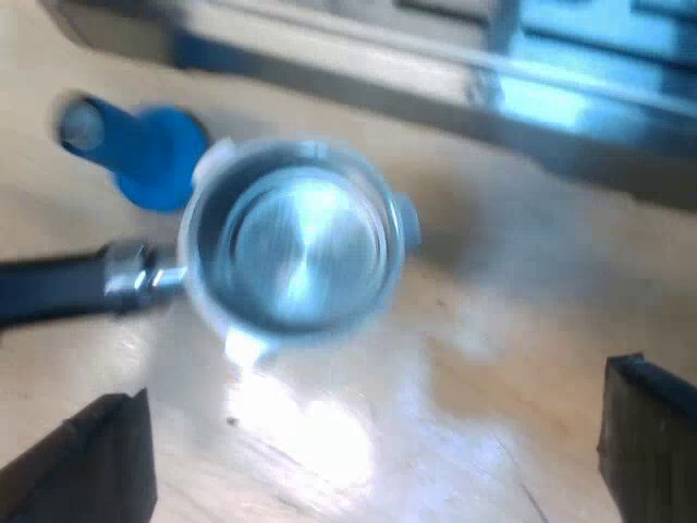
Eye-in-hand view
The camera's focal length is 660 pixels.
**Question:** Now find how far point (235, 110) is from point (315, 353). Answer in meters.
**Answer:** Approx. 0.125 meters.

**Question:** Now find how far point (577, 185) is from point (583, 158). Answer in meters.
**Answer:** Approx. 0.032 meters.

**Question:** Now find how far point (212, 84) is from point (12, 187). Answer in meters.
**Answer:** Approx. 0.125 meters.

